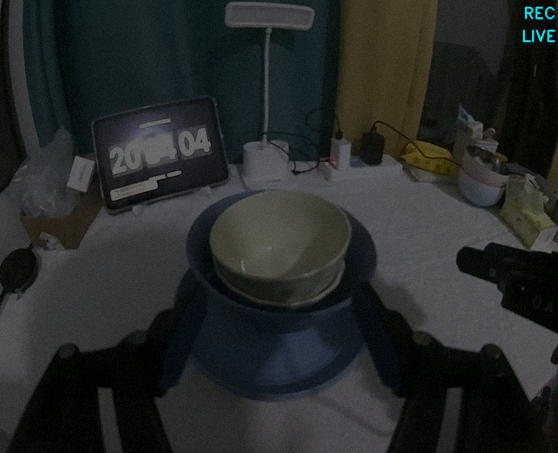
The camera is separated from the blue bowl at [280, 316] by 16.4 centimeters.
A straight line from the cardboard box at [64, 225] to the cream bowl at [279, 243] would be 33.7 centimeters long.
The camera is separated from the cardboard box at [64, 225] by 31.0 centimeters.
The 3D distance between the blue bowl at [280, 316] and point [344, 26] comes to 52.1 centimeters.
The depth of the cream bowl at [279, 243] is 27.3 centimeters.
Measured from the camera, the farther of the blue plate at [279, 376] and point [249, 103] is point [249, 103].
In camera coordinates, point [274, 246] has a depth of 27.3 centimeters.
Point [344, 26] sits 39.5 centimeters from the camera.
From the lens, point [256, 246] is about 26.7 centimeters away.
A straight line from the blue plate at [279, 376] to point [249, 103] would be 47.5 centimeters long.
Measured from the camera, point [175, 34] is 38.8 centimeters away.
